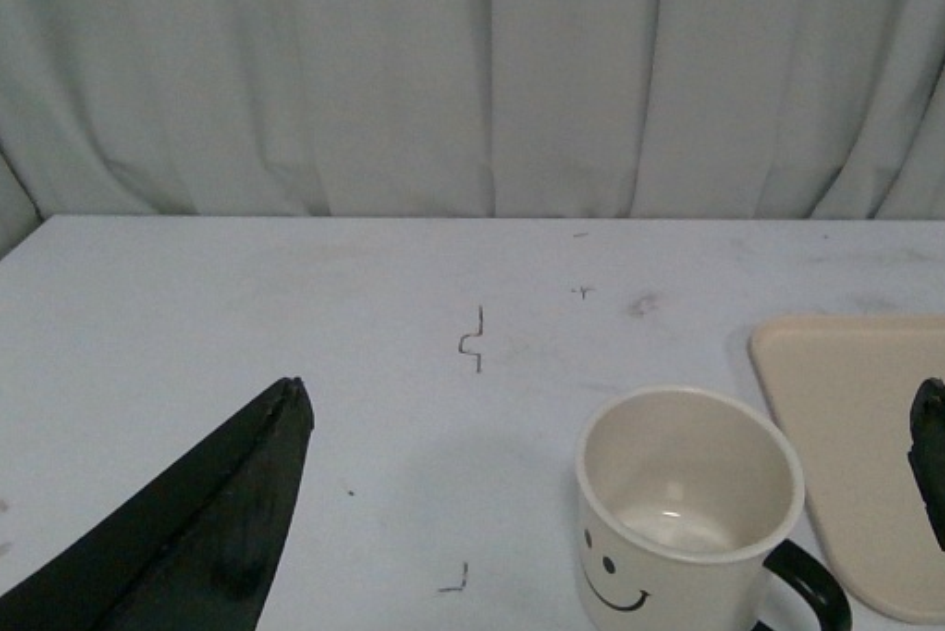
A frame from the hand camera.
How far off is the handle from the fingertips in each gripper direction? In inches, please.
3.7 right, 7.4 down and 4.2 forward
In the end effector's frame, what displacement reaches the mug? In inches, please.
3.0 right, 9.2 down and 7.3 forward
